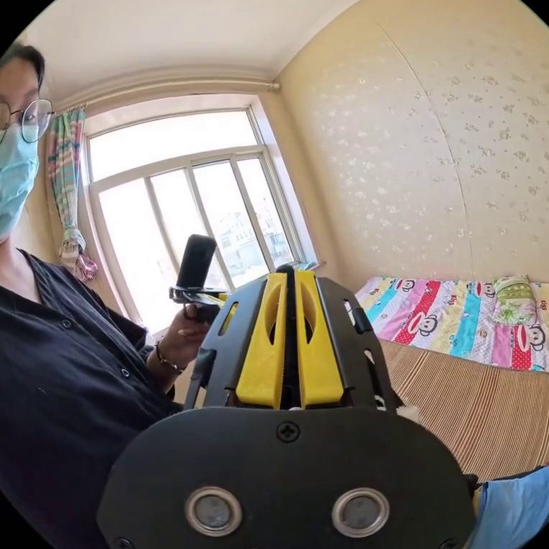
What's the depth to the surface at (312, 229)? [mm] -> It's 2004 mm away.
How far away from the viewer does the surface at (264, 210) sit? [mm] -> 2084 mm, roughly.
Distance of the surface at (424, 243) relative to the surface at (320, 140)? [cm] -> That's roughly 129.5 cm.
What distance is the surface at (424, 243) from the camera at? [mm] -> I'd say 1269 mm.
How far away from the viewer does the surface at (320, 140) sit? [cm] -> Looks like 162.6 cm.
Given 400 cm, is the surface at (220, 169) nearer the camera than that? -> Yes.
